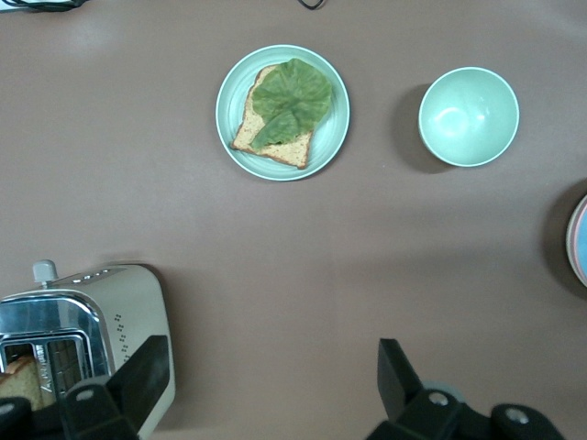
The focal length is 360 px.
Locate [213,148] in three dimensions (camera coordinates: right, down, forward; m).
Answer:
(-0.132, -0.121, 0.564)

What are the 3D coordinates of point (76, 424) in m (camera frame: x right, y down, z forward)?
(-0.058, 0.053, 0.094)

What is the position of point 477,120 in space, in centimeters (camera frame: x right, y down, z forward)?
(26.9, -15.4, 52.5)

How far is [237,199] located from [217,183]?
0.04m

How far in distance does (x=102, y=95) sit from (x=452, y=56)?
554mm

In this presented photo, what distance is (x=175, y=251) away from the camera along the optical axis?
0.58m

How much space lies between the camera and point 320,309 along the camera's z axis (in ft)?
1.88

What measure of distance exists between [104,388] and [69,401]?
0.01m

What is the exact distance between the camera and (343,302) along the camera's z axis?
56.9 cm

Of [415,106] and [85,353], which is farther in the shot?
[415,106]

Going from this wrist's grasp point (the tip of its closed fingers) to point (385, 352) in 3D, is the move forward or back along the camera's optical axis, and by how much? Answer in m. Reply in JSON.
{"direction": "back", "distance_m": 0.027}

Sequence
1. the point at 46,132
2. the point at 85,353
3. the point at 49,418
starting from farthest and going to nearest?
the point at 46,132 > the point at 85,353 > the point at 49,418

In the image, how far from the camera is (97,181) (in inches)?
22.75

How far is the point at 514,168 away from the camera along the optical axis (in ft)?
1.78

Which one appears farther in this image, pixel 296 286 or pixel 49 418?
pixel 296 286

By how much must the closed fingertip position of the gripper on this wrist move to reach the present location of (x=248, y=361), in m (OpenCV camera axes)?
(-0.069, 0.165, 0.421)

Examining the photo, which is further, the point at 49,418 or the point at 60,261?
the point at 60,261

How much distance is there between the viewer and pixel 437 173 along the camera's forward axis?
1.803 ft

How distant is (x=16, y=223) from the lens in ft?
1.93

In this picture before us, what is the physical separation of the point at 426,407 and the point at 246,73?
539mm

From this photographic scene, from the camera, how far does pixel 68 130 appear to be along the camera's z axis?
1.884ft

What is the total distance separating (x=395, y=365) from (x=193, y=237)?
493 millimetres

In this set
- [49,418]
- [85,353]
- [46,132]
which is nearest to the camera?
[49,418]

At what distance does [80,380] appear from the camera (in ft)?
1.47

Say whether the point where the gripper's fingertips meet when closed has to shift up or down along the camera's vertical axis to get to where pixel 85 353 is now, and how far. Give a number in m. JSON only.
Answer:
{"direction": "down", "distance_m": 0.090}

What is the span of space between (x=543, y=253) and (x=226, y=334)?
0.52 meters

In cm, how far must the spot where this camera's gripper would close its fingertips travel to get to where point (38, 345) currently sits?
39.1
